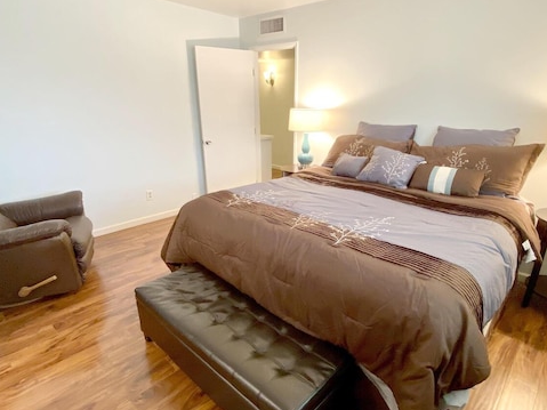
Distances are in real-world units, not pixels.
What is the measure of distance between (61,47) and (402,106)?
10.3 feet

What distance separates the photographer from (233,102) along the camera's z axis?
412cm

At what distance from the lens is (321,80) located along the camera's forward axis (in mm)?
3600

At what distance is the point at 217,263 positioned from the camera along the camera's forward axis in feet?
5.93

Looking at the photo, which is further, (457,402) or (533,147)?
(533,147)

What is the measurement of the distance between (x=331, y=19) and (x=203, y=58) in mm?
1497

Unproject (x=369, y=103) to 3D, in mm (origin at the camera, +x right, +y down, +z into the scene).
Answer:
(1010, -1050, 3232)

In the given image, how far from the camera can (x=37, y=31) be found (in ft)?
9.20

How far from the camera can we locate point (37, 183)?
303cm

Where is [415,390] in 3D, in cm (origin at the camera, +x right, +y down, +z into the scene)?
(50, 65, 105)

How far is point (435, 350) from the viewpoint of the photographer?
3.35 feet

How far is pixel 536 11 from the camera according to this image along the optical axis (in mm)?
2175

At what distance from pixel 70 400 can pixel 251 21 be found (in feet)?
13.7

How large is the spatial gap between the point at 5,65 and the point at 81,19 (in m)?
0.75

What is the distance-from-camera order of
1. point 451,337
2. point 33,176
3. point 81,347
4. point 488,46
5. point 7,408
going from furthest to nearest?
point 33,176 > point 488,46 > point 81,347 > point 7,408 > point 451,337

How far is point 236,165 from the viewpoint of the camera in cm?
438

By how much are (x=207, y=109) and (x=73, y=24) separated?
1.43 metres

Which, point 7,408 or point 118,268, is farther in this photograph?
point 118,268

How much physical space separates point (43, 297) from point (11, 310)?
18 cm

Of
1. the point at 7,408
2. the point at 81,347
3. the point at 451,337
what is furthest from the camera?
the point at 81,347

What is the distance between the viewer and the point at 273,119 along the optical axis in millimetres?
6031

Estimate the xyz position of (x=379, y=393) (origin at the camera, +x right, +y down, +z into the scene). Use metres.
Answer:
(0.44, 0.78, 1.24)

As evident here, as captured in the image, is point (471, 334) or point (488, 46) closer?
point (471, 334)
